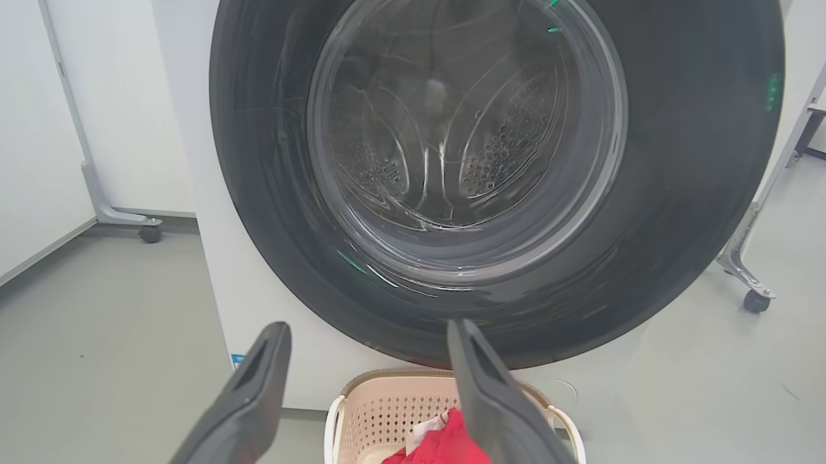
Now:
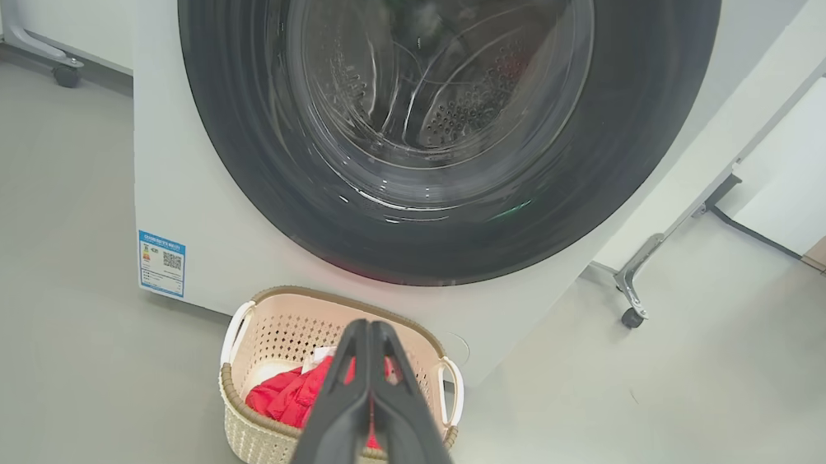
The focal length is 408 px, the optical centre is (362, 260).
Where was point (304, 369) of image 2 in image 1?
[408, 450]
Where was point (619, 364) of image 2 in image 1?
[758, 358]
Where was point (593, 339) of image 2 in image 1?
[717, 337]
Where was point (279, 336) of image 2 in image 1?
[376, 421]
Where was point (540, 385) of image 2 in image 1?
[672, 407]
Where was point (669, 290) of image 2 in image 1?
[788, 257]
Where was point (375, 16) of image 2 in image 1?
[384, 102]
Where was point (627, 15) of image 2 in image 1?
[629, 25]
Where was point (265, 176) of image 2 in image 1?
[323, 274]
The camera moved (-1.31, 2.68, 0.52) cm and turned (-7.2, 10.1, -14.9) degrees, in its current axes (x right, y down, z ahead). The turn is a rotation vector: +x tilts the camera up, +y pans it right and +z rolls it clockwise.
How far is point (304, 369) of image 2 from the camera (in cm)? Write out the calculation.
In image 1: (408, 450)
Lens distortion: small
Corrected for the turn = (408, 450) rotated by (7.2, -10.1, 14.9) degrees = (294, 388)
Disparity in y = 388 - 369 = 19 px
Pixels from centre = 388 - 260 = 128 px
Depth = (focal length * move down - pixels from centre * move ahead) / disparity = (408 * 2.68 - 128 * 0.52) / 19 = (1093.44 - 66.56) / 19 = 1026.88 / 19 = 54.0 cm
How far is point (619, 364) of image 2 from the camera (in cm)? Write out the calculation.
In image 1: (758, 358)
Lens distortion: too large to triangulate
Estimated depth ≈ 89.3 cm
